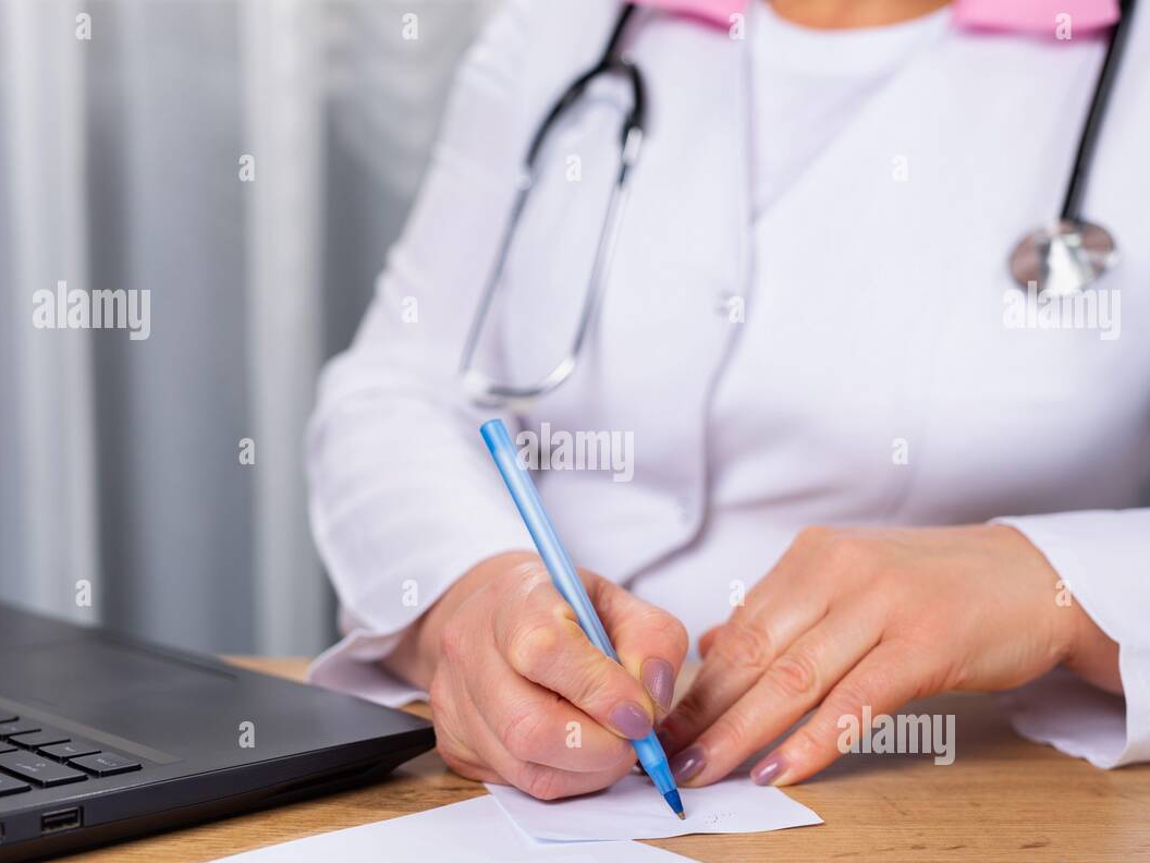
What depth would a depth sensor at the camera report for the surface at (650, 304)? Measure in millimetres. roughly 861 mm
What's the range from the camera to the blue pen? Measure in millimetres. roughly 613 mm
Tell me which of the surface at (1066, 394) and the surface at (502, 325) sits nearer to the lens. the surface at (1066, 394)
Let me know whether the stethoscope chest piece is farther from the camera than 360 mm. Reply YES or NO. YES
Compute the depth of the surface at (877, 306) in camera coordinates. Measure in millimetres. roughly 826 mm
